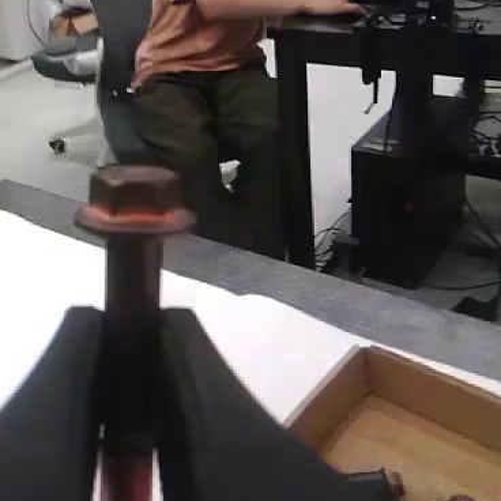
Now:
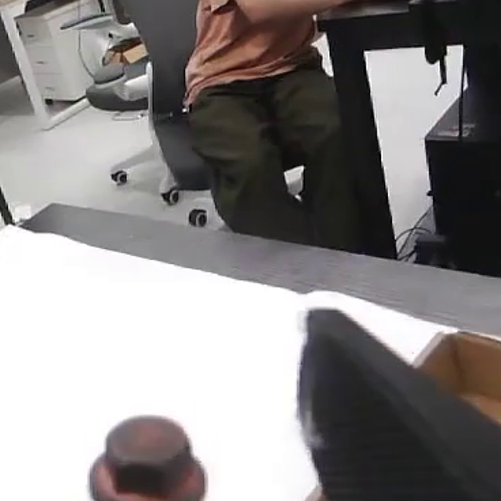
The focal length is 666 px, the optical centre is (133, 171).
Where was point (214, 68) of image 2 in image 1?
[164, 55]
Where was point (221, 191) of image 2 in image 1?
hidden
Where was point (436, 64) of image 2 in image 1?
[370, 85]
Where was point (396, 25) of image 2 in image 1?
[339, 43]
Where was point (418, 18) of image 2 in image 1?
[360, 40]
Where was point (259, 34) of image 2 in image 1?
[211, 29]
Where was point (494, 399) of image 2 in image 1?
[393, 406]
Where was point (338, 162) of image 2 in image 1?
[270, 162]
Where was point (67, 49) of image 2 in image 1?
[14, 8]
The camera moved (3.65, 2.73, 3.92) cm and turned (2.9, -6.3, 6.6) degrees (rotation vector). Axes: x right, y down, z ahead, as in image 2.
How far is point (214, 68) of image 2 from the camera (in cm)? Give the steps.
Same point in image 1: (164, 55)
Lens distortion: small
Without the rotation = (164, 55) rotated by (-2.9, 6.3, -6.6) degrees = (226, 81)
Disparity in y = 81 − 68 = 13 px
Pixels from centre = 81 − 171 = -90 px
Depth = (focal length × move down − pixels from centre × move ahead) ÷ disparity = (666 × 2.73 − (-90) × 3.92) ÷ 13 = (1818.18 − (-352.8)) ÷ 13 = 2170.98 ÷ 13 = 167.0 cm
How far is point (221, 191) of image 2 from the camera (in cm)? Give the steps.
Same point in image 1: hidden, so can't triangulate
Depth ≈ 152.4 cm
